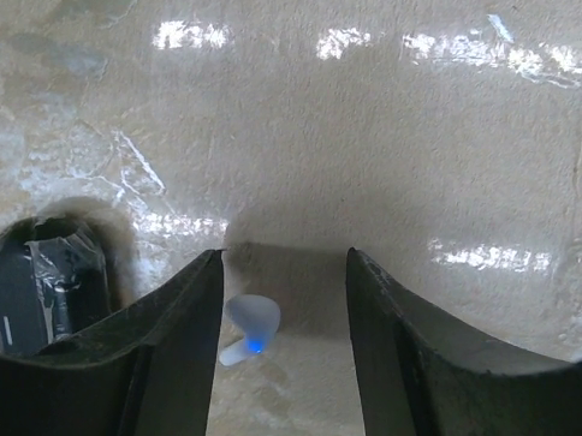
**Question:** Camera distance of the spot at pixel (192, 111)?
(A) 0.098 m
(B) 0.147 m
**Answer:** B

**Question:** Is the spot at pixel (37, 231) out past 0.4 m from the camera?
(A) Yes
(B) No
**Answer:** B

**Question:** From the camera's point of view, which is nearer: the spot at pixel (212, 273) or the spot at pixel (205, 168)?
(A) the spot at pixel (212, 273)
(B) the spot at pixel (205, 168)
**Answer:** A

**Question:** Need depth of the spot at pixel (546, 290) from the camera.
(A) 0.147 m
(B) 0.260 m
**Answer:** A

